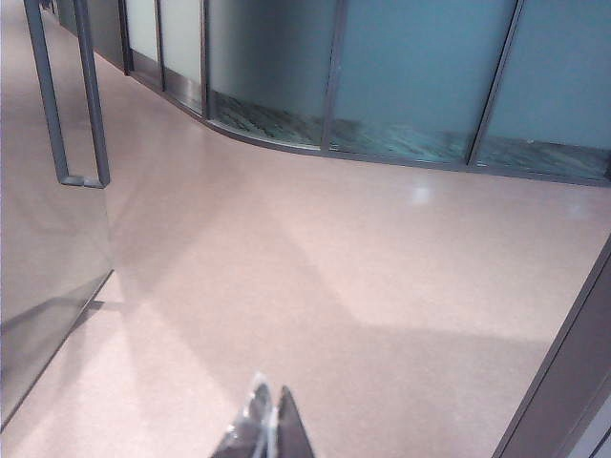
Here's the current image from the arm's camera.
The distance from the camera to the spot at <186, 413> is 105.0 cm.
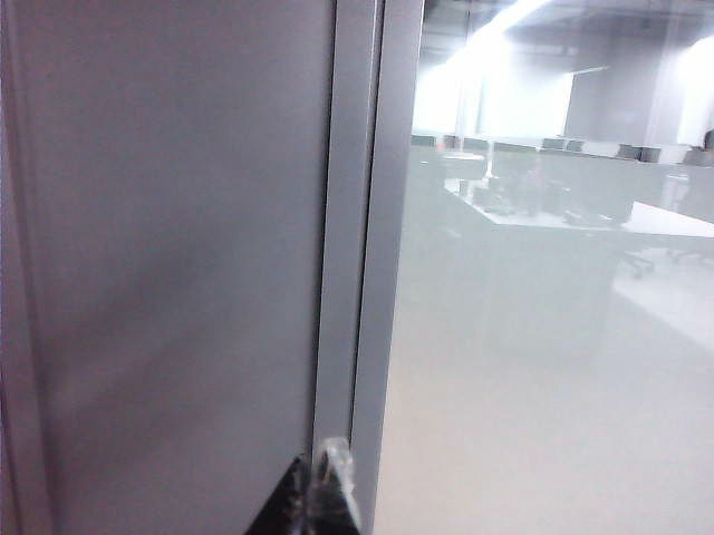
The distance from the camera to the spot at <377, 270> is 36.9 cm.
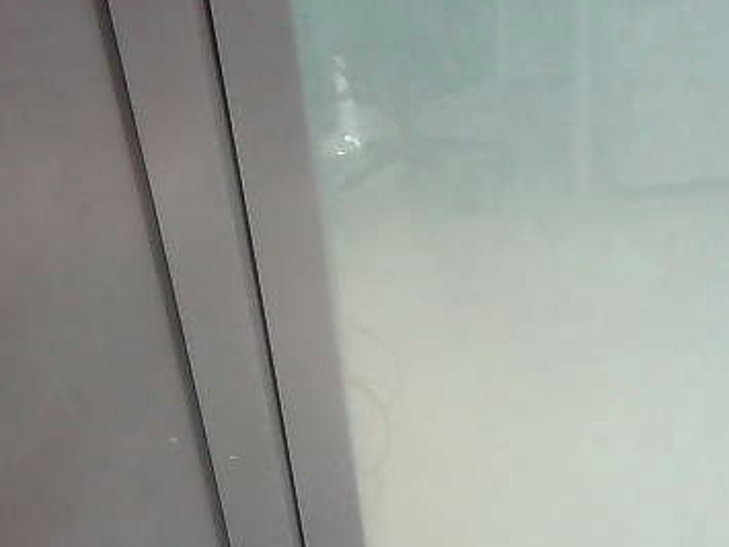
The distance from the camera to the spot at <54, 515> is 36.2 cm.
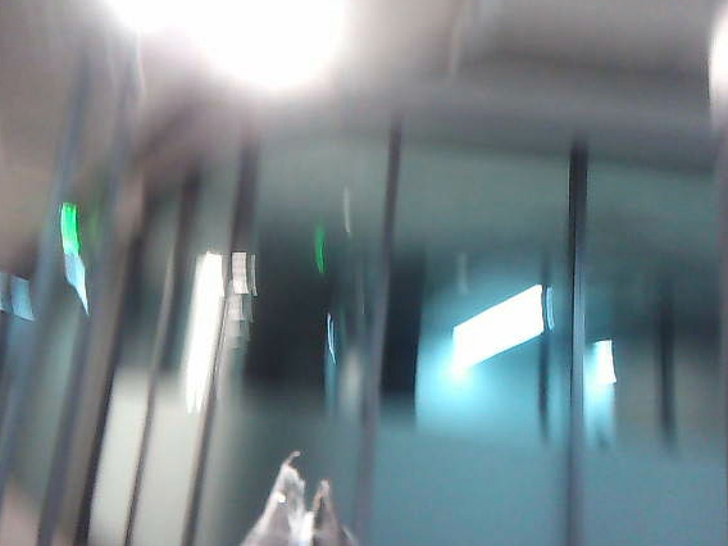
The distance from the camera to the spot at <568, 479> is 260.7 cm.
